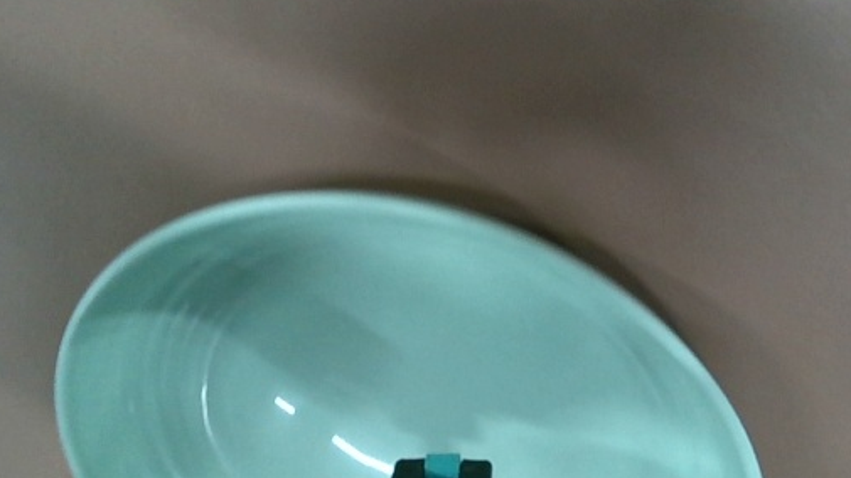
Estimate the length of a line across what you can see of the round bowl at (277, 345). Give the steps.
Real size: about 17.5 cm
Edges: (58, 377), (734, 414)
Size in pixels = sqrt((734 - 58)^2 + (414 - 377)^2) = 677 px
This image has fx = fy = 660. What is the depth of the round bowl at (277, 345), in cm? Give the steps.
Depth = focal length * real size / size in pixels = 660 * 17.5 / 677 = 17.1 cm
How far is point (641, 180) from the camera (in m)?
0.150
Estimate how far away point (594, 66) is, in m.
0.140
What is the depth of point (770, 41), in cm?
13.2
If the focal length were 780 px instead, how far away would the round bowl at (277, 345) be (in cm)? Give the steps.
Depth = focal length * real size / size in pixels = 780 * 17.5 / 677 = 20.2 cm
